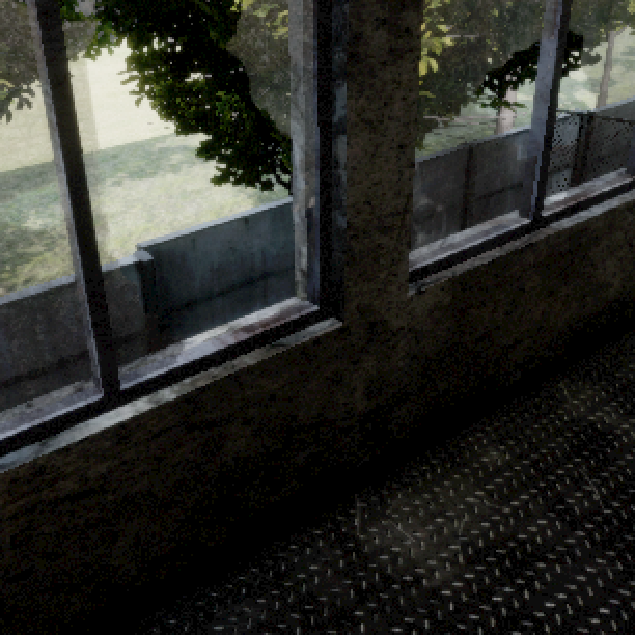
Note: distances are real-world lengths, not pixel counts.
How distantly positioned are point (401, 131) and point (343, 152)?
27 cm

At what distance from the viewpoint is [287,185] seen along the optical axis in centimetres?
1160

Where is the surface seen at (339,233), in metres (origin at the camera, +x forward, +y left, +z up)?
(2.49, -0.07, 0.32)

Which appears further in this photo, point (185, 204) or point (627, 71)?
point (627, 71)

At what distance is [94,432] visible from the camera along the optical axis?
2.05 metres

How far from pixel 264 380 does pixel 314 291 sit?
1.34 feet

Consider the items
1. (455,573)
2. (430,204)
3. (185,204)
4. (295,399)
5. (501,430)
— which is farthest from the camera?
(185,204)

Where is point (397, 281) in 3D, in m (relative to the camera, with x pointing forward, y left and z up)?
(2.76, -0.30, 0.15)

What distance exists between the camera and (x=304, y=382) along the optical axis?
2625 millimetres

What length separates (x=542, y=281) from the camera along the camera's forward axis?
351cm

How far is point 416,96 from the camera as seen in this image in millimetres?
2432

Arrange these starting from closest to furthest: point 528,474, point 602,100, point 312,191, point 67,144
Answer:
1. point 67,144
2. point 312,191
3. point 528,474
4. point 602,100

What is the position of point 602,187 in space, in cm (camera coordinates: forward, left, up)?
(377, -146, 70)

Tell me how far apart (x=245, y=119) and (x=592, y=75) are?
88.6 ft

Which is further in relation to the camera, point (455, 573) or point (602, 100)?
point (602, 100)

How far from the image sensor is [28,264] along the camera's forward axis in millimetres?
15747

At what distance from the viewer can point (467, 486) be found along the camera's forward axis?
3.23 meters

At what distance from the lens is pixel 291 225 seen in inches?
343

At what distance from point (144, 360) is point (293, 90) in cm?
114

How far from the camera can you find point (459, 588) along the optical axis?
2754mm

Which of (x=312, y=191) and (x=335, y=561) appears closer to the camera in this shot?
(x=312, y=191)

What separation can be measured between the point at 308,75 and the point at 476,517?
1.98m

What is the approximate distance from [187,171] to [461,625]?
21174 mm
